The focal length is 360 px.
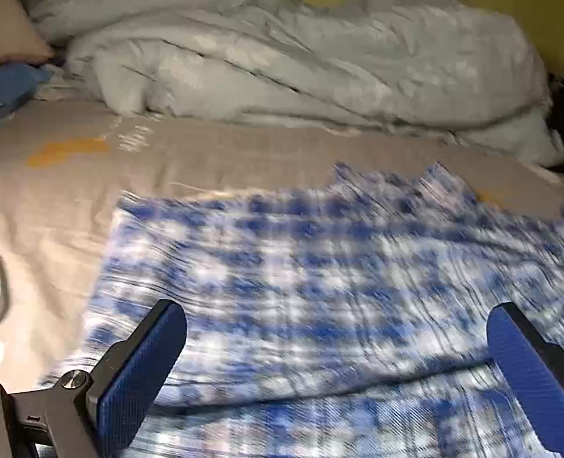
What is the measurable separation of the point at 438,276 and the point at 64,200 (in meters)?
0.39

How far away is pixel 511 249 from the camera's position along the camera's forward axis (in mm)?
339

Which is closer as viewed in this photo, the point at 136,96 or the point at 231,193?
the point at 231,193

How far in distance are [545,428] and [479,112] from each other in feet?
2.35

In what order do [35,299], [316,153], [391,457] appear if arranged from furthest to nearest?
1. [316,153]
2. [35,299]
3. [391,457]

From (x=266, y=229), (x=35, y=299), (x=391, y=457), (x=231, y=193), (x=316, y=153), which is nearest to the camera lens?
(x=391, y=457)

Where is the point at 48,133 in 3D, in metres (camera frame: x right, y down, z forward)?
(-0.406, -0.149, 0.503)

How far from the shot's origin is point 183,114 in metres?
0.62

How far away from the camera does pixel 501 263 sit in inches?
12.39

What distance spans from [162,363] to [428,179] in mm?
447

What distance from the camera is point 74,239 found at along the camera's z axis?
0.29 metres

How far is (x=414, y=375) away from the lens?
19.8 cm

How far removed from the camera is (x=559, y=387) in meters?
0.06

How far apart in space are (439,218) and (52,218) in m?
0.43

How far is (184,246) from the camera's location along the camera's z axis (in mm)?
300

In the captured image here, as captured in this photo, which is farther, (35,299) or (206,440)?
(35,299)

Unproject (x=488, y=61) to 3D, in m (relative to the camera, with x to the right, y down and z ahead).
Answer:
(0.422, -0.347, 0.593)

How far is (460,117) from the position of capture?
2.066 ft

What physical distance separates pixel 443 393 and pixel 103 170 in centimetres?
44.0

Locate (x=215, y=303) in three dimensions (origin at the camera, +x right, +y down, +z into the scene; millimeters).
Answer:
(-48, 53, 250)

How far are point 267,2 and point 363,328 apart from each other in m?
0.75

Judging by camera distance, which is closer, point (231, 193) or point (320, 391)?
point (320, 391)

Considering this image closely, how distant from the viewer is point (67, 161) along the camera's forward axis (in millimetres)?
429
